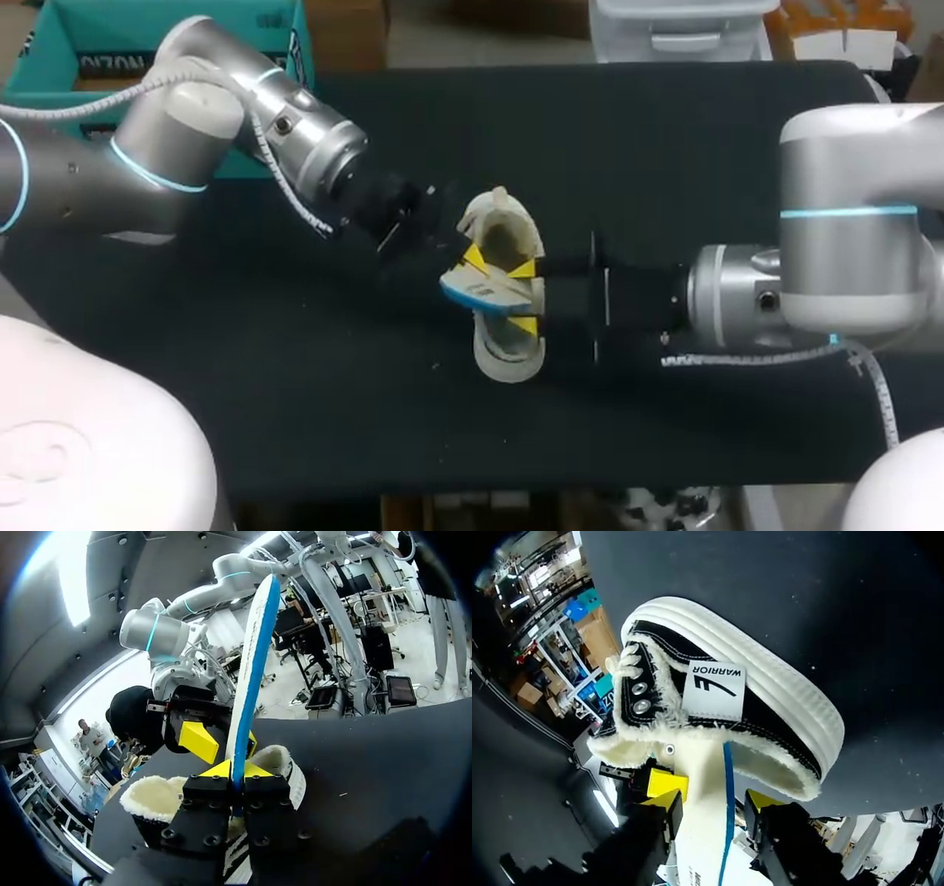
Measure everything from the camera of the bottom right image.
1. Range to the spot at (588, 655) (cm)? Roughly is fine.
around 229 centimeters
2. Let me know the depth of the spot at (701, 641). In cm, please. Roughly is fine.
around 11 centimeters
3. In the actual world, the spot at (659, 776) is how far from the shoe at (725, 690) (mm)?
around 90 millimeters
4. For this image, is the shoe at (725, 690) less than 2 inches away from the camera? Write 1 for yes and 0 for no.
0
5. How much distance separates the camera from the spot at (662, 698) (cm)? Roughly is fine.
around 10 centimeters
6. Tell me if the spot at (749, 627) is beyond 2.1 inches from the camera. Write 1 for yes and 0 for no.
1
